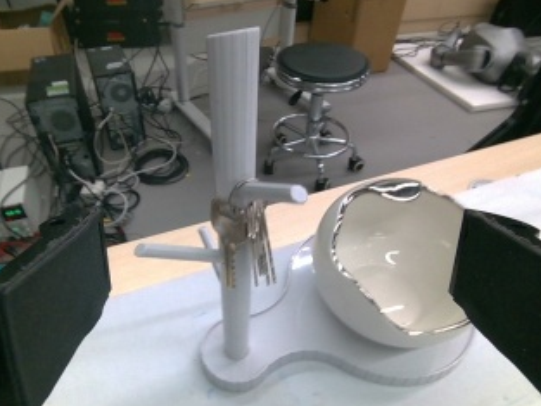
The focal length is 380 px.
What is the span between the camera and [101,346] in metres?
0.308

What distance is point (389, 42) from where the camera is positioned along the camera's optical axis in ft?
7.452

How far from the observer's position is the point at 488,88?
2.205 m

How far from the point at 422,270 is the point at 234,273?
207 mm

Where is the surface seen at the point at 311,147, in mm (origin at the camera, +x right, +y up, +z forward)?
(166, 226, 1552)

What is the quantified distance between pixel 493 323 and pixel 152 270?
1.158 ft

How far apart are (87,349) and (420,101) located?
7.216ft

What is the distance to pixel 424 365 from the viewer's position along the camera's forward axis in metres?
0.310

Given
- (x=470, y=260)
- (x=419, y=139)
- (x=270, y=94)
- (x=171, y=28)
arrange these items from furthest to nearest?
(x=270, y=94) > (x=419, y=139) > (x=171, y=28) > (x=470, y=260)

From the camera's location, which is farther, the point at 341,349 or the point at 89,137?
the point at 89,137

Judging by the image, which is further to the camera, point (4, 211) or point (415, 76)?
point (415, 76)

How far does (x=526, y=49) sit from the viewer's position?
7.095 ft

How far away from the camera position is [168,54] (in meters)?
2.394

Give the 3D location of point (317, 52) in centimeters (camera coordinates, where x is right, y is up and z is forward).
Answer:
(16.0, 52.5, 132.3)

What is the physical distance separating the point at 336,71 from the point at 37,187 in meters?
1.163

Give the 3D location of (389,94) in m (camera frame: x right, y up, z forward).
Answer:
(0.672, 0.619, 2.184)

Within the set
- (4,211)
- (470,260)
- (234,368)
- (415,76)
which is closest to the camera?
(470,260)

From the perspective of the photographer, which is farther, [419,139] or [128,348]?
[419,139]

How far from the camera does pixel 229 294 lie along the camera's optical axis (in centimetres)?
23.4

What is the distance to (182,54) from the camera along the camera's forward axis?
1.612 meters

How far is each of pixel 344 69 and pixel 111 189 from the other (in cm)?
94.0

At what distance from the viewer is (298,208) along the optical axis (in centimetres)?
47.9
